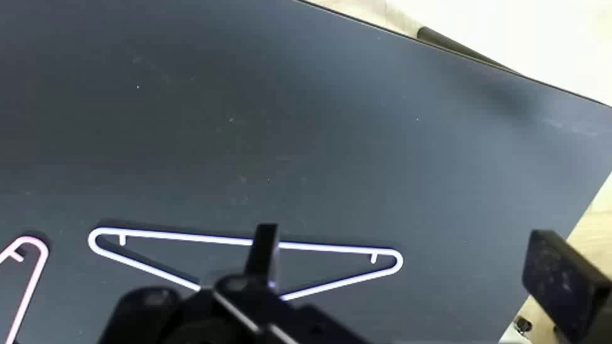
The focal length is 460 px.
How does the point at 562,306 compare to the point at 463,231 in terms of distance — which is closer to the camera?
the point at 562,306

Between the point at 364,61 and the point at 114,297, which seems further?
the point at 114,297

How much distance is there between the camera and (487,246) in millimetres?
594

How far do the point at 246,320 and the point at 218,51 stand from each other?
1.345 ft

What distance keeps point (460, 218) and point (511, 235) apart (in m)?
0.08

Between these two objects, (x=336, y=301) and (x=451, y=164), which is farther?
(x=336, y=301)

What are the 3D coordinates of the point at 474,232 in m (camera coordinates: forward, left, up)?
(0.583, -0.217, -0.078)

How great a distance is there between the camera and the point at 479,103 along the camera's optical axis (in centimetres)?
51.0

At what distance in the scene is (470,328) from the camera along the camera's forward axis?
2.162ft

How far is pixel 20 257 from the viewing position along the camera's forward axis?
565 mm

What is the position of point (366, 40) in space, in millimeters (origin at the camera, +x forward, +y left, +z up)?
(475, -62, 134)

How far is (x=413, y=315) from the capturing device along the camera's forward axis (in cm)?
64.0

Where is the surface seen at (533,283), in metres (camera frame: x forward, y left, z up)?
(0.151, -0.076, -0.038)

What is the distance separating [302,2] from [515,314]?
520mm

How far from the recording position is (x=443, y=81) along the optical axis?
0.50 metres

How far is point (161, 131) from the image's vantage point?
50.6cm

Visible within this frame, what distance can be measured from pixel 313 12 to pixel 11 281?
49.1 centimetres

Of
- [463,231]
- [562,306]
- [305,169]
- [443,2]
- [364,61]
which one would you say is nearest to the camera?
[562,306]

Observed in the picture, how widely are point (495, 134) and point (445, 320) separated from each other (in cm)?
28.5

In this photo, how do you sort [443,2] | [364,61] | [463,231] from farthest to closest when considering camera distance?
1. [443,2]
2. [463,231]
3. [364,61]

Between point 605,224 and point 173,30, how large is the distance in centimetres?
168.3

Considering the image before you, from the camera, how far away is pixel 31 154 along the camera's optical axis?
1.673ft

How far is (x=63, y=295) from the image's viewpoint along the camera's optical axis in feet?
1.95
